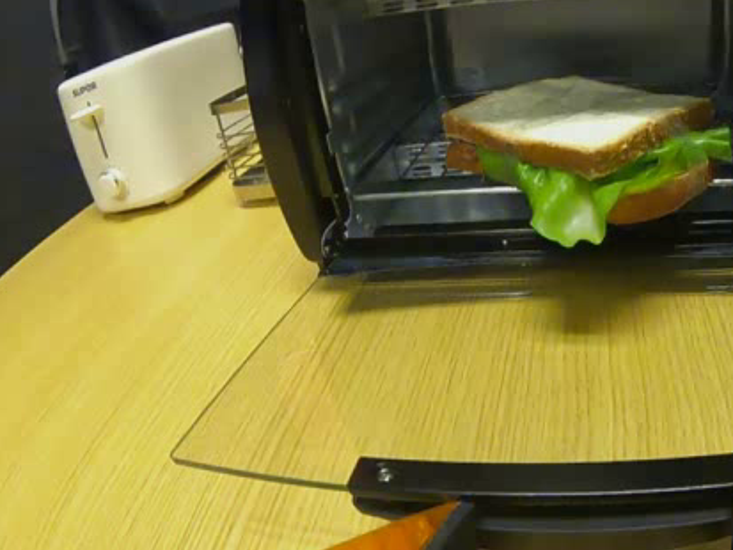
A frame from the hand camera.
1. Relative to the sandwich near (583, 146), how far back does the white toaster near (146, 116) sit? Report lengths in millimetres.
247
2. Checking: how far is pixel (139, 403) from my camera right now? Report lengths in millimetres.
276
3. Depth order question: does pixel (488, 478) come after pixel (217, 378) going away from the camera?
No
4. camera to pixel (614, 307) distance pls
Report lengths in millimetres.
241
5. Camera-to-pixel (146, 137) range? Report lengths in millimetres.
465
6. Report the depth value at pixel (694, 447). Report lengths in millimetres.
163
7. I need to know: is pixel (208, 385) over 420 mm from the camera?
No
8. What's the 3D distance the sandwich near (583, 146) to the white toaster near (146, 116)? Report lengths in millimetres.
391
